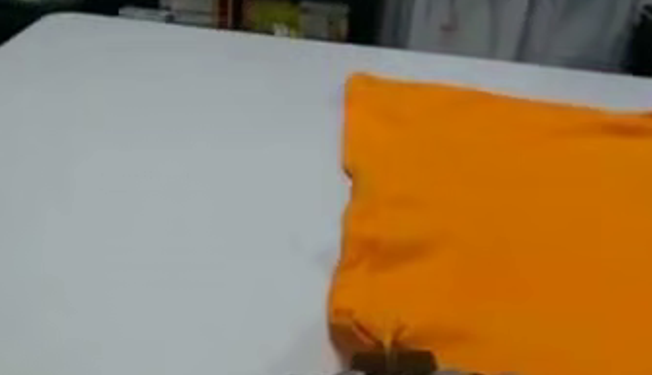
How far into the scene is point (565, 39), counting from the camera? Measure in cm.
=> 201 centimetres
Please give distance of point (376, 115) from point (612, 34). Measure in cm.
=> 175 centimetres
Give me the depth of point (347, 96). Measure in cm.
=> 56 centimetres
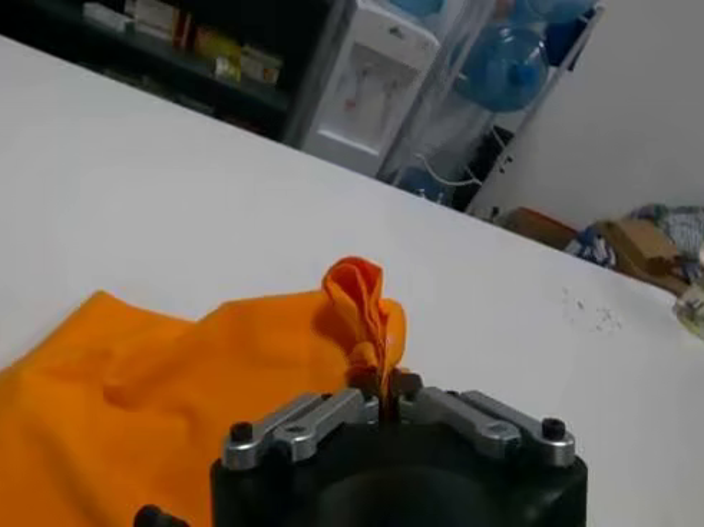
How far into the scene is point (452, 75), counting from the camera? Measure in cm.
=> 164 centimetres
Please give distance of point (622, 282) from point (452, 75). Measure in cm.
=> 107 centimetres
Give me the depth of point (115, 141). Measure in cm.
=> 51 centimetres
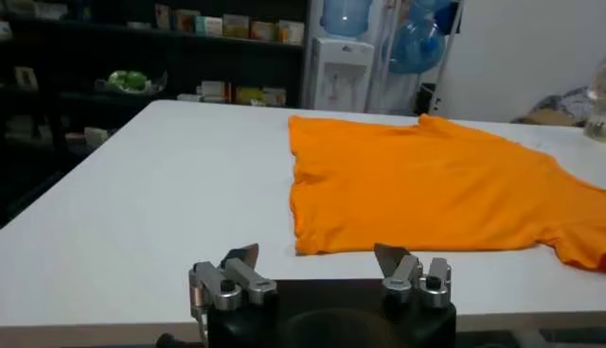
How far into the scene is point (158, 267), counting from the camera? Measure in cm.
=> 30 centimetres
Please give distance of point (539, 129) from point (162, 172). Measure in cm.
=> 94 centimetres
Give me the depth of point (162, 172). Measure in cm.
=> 45 centimetres
